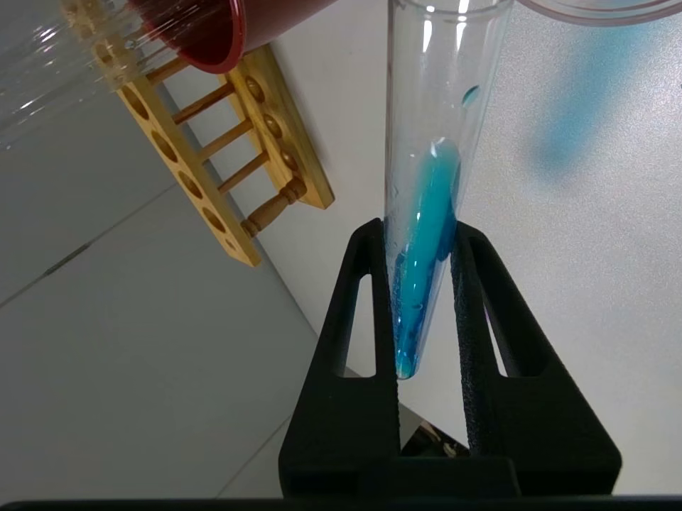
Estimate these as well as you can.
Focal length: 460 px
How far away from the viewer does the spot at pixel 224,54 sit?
roughly 6.5 inches

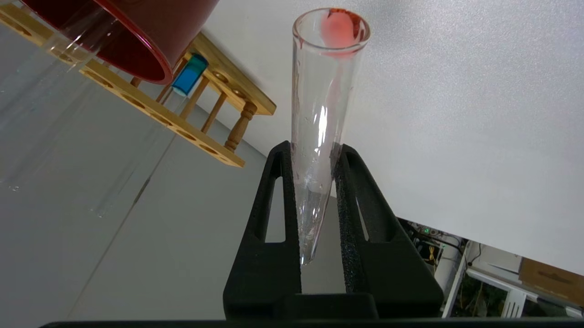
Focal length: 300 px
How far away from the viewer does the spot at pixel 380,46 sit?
roughly 7.4 inches

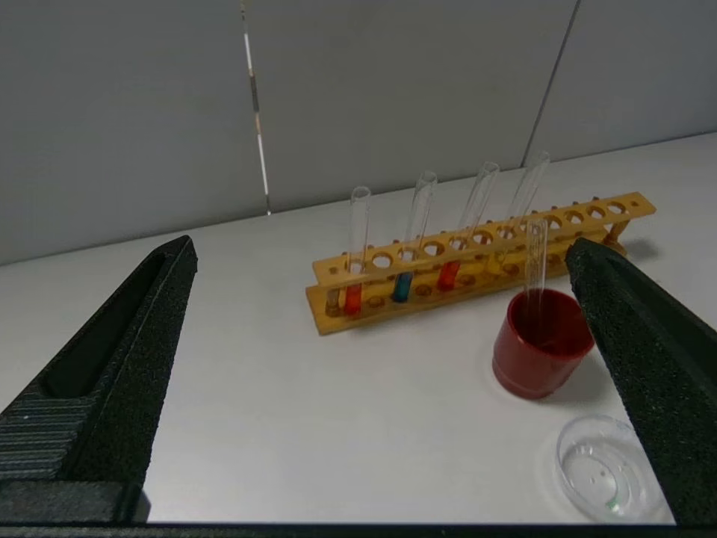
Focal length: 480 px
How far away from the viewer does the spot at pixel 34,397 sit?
roughly 2.9 inches

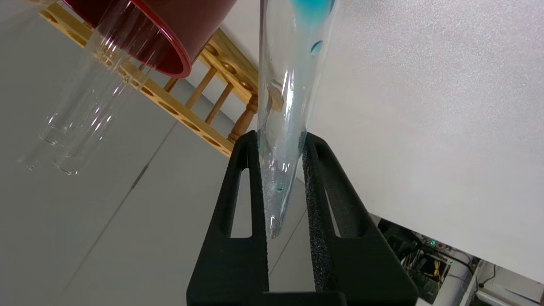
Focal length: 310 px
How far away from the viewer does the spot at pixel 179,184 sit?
roughly 22.0 inches

